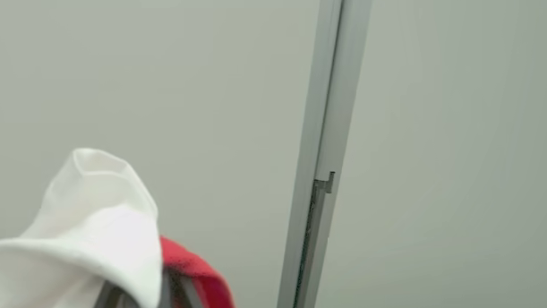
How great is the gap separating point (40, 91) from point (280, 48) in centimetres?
35.4

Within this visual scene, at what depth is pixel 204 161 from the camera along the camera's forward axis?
0.68 meters

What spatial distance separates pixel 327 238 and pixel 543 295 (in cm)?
42.5

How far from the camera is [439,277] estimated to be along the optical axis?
820mm

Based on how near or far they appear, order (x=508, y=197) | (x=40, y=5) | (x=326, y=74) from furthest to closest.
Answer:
(x=508, y=197)
(x=326, y=74)
(x=40, y=5)

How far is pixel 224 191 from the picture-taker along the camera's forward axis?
27.54 inches

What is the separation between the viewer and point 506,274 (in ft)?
2.80

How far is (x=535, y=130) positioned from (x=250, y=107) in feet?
1.50

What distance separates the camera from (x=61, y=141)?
61.6cm

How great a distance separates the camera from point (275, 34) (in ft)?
2.25

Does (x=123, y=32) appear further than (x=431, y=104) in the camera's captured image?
No

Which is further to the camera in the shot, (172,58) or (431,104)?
(431,104)

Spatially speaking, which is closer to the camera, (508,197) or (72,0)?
(72,0)

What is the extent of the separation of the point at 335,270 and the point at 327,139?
222 millimetres

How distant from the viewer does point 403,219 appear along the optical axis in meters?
0.78

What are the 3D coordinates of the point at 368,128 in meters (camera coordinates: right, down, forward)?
(0.139, -0.035, 0.743)

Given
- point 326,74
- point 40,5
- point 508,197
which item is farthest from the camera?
point 508,197

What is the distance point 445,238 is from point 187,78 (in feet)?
1.65

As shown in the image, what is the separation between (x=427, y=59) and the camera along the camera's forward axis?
2.454 feet

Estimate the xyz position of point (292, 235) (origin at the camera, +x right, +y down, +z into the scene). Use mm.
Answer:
(32, 135, 745)

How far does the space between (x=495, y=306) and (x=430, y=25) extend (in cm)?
50.1

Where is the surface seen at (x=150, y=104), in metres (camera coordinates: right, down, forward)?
(-0.178, -0.076, 0.648)

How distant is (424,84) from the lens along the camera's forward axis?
75.3 cm
